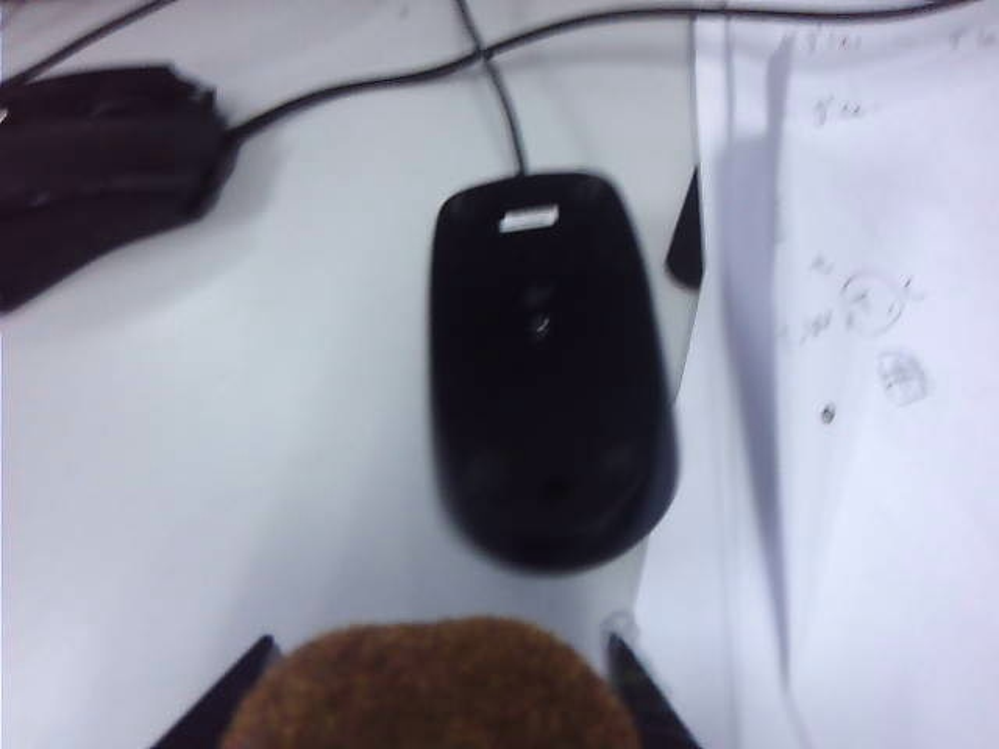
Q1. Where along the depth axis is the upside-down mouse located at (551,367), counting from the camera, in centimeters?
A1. Approximately 15.5 centimeters.

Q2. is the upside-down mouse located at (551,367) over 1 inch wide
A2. yes

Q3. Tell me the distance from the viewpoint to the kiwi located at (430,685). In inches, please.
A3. That's 2.8 inches.

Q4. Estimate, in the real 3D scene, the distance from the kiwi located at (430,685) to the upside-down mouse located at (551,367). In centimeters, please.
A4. Around 9.1 centimeters.

